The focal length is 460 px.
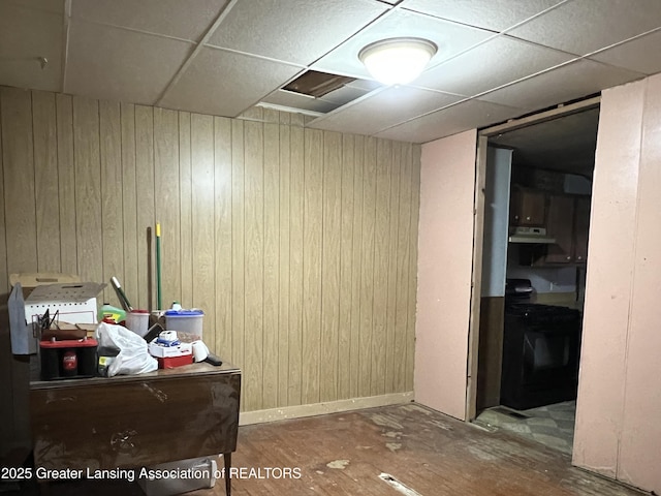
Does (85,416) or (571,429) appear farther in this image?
(571,429)

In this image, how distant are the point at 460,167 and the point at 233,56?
219 centimetres

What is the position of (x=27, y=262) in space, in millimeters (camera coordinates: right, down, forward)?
(-1911, 94, 2875)

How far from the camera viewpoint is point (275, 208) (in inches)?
142

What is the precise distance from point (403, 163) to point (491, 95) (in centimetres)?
132

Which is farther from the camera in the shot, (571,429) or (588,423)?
(571,429)

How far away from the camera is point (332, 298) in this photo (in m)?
3.87

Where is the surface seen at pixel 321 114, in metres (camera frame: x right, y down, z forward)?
(-0.07, -1.09, 3.71)

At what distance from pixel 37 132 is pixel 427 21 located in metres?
2.46

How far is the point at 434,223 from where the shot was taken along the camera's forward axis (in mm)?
4078

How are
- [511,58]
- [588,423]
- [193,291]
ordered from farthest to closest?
[193,291]
[588,423]
[511,58]

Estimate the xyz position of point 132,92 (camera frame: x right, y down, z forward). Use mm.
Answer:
(-1253, -985, 2889)

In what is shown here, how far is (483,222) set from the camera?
3.82m

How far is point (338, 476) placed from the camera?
2.73m

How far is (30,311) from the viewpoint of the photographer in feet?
7.82

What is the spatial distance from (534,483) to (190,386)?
208 cm

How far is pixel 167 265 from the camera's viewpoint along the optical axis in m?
3.27

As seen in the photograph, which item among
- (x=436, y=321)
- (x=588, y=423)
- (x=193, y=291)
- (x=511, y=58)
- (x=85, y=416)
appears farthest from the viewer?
(x=436, y=321)

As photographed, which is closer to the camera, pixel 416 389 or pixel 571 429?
pixel 571 429

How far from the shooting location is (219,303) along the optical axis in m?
3.44

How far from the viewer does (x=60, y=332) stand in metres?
1.95

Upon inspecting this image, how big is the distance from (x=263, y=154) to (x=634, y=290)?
265cm

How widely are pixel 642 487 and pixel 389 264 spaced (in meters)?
2.31
